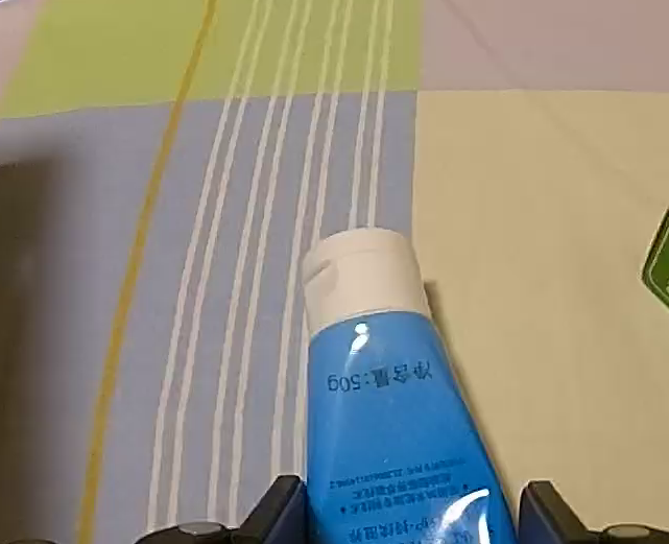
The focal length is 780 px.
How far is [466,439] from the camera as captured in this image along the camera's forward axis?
0.149m

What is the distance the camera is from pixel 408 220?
0.214 m

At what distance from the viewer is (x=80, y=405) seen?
19.0 centimetres

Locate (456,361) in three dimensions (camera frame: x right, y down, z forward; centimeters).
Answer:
(3.0, 2.2, 19.0)

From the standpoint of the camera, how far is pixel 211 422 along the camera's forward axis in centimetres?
18.5

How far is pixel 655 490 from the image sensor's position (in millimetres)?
166

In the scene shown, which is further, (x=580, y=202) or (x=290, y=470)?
(x=580, y=202)

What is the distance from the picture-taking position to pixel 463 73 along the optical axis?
0.810 feet

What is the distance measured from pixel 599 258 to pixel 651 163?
0.042 m

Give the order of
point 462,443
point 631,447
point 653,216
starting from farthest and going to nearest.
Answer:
point 653,216
point 631,447
point 462,443

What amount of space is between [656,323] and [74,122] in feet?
0.626

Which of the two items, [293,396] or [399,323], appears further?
[293,396]

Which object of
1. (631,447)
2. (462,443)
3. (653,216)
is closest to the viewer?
(462,443)

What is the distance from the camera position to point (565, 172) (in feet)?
0.723

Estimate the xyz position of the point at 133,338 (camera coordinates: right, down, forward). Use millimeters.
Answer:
(-53, 17, 200)

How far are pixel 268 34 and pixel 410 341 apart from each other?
0.148 m

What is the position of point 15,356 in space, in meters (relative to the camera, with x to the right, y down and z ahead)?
(-0.087, 0.022, 0.199)

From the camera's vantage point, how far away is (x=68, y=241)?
0.219 m

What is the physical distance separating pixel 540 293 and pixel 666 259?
0.034 meters

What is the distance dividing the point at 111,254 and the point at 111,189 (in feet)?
0.080

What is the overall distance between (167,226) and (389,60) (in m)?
0.093

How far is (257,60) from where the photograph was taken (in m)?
0.256

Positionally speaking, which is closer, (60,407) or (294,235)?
(60,407)
